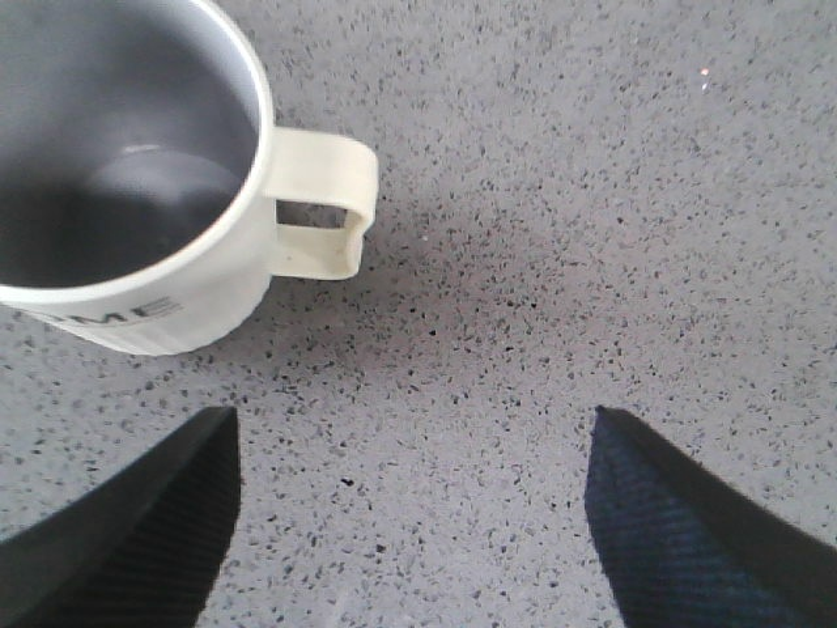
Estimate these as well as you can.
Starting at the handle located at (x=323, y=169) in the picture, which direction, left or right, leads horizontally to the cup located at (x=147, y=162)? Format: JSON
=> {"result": "left"}
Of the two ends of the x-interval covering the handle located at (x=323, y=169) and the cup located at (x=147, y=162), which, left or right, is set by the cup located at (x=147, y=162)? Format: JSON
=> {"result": "left"}
